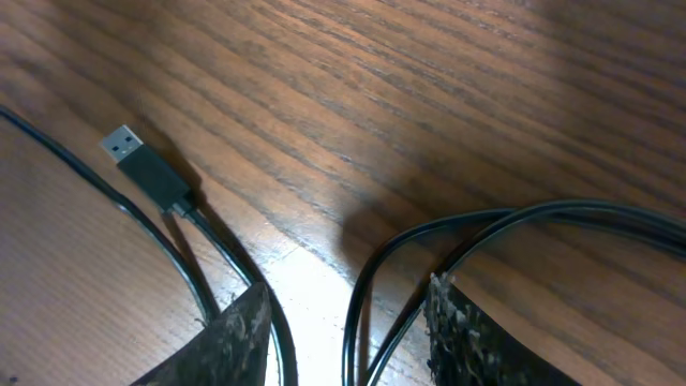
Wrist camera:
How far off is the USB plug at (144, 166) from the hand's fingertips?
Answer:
It's 9.7 cm.
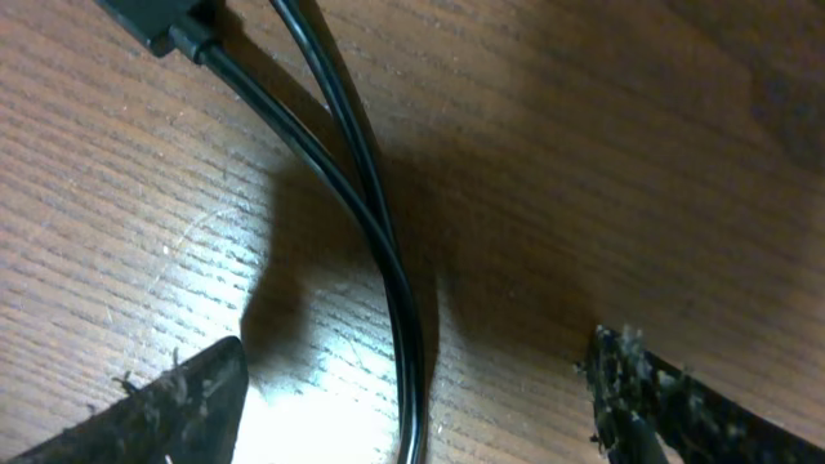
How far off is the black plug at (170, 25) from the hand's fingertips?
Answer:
It's 8.7 cm.
